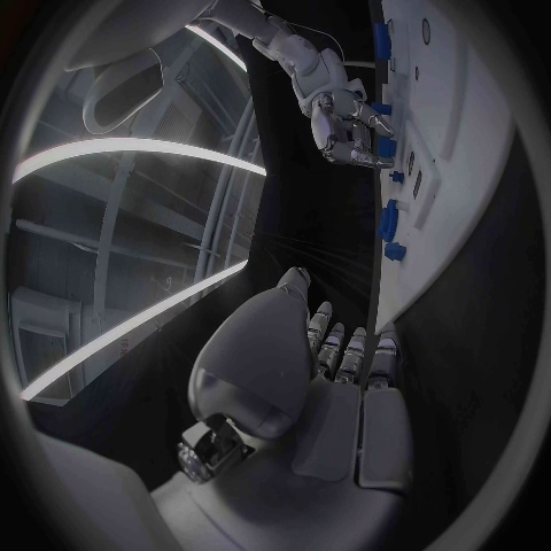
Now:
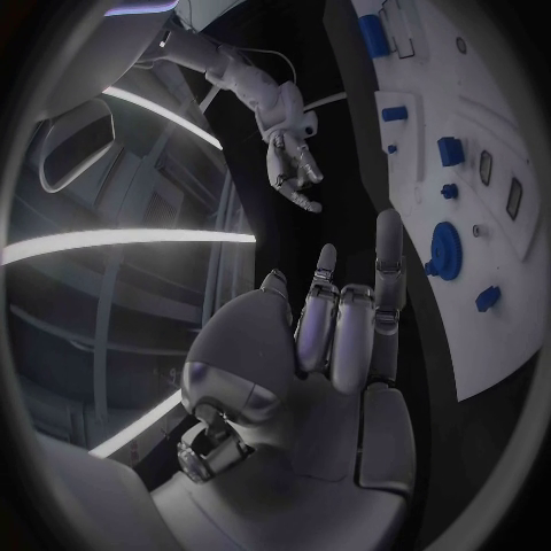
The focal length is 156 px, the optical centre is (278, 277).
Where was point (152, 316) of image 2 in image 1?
[155, 225]
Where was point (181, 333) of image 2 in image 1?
[181, 245]
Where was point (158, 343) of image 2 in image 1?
[158, 252]
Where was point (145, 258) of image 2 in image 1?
[155, 169]
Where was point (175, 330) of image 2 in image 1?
[175, 241]
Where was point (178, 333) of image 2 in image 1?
[178, 245]
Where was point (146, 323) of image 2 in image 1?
[149, 231]
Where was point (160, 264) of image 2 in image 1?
[169, 176]
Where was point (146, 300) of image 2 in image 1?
[151, 209]
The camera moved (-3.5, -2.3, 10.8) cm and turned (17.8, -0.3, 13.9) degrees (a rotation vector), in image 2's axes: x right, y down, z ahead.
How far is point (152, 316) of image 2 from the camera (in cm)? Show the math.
Match in image 1: (155, 225)
Lens distortion: too large to triangulate
Estimated depth: about 163.7 cm
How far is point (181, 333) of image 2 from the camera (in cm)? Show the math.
Match in image 1: (181, 245)
Lens distortion: too large to triangulate
Estimated depth: about 198.1 cm
